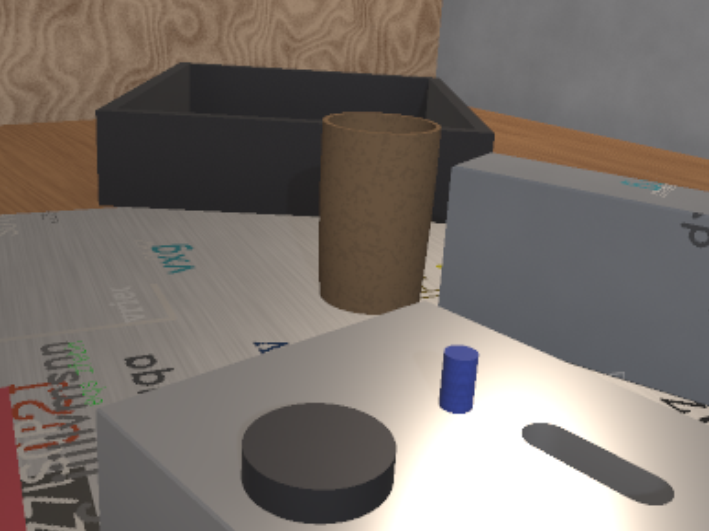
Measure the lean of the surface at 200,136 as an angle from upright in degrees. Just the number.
0
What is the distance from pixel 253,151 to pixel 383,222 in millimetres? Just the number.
136
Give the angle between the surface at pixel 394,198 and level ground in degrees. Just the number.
89
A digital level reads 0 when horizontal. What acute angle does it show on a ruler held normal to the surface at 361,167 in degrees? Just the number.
1
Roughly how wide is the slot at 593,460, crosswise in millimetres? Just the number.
10
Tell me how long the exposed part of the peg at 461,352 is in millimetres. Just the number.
12
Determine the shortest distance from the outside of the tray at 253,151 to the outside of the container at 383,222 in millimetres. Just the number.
80
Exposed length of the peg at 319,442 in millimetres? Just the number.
6
